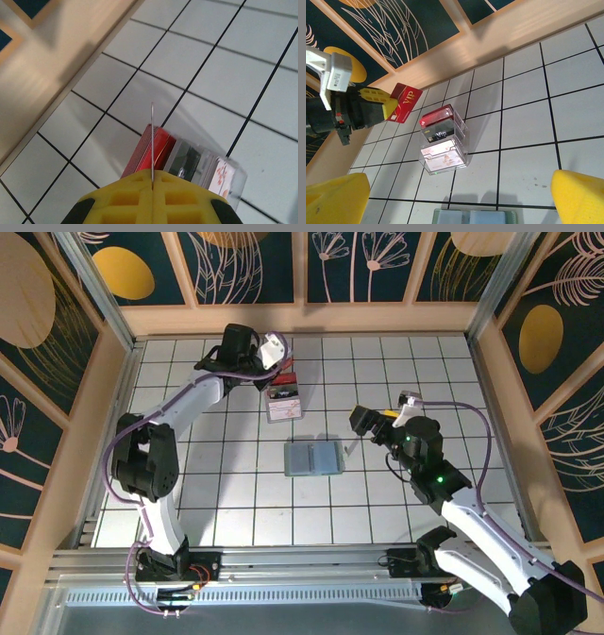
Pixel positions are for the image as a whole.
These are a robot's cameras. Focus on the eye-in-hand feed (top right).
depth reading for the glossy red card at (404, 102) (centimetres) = 35
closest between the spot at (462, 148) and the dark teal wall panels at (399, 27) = spot at (462, 148)
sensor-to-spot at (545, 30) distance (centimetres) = 49
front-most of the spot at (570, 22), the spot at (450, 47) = spot at (570, 22)
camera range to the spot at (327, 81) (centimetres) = 24
